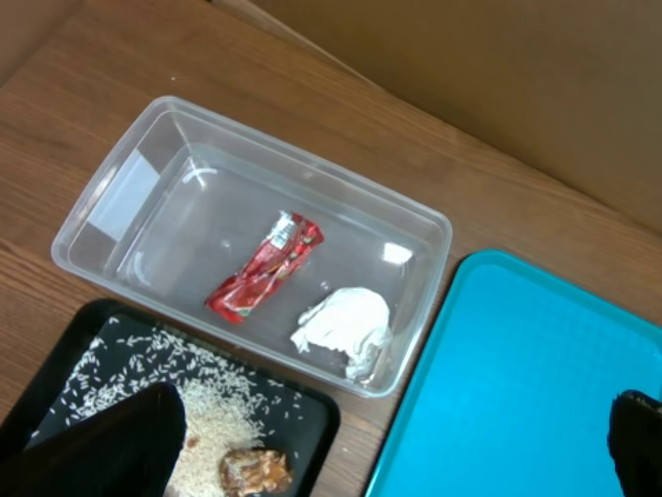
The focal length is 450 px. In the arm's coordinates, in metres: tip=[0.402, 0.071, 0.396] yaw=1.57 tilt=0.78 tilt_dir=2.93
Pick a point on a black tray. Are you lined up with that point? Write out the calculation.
Black tray: pixel (301, 418)
Spot straight below the gripper: (318, 393)
Error right in the picture ≈ -0.015 m
Error up in the picture ≈ -0.025 m
Picture right, in the arm's axes = (cos(yaw), sin(yaw)) = (cos(1.57), sin(1.57)) = (0.001, 1.000)
Picture up, in the arm's axes = (-sin(yaw), cos(yaw)) = (-1.000, 0.001)
Move = error right · picture right + error up · picture up = -0.015 · (0.001, 1.000) + (-0.025) · (-1.000, 0.001) = (0.025, -0.015) m
New position = tip + move = (0.402, 0.071) + (0.025, -0.015) = (0.427, 0.056) m
Length of the move = √(0.025² + (-0.015)²) = 0.029 m
Lined up (within 0.02 m)? 0.029 ≥ 0.02, so no
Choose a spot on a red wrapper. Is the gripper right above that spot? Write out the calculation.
Red wrapper: pixel (294, 236)
Spot straight below the gripper: (318, 393)
Error right in the picture ≈ -0.036 m
Error up in the picture ≈ 0.160 m
Picture right, in the arm's axes = (cos(yaw), sin(yaw)) = (cos(1.57), sin(1.57)) = (0.001, 1.000)
Picture up, in the arm's axes = (-sin(yaw), cos(yaw)) = (-1.000, 0.001)
Move = error right · picture right + error up · picture up = -0.036 · (0.001, 1.000) + 0.160 · (-1.000, 0.001) = (-0.160, -0.036) m
New position = tip + move = (0.402, 0.071) + (-0.160, -0.036) = (0.242, 0.035) m
Length of the move = √((-0.160)² + (-0.036)²) = 0.164 m
Lined up (within 0.02 m)? 0.164 ≥ 0.02, so no
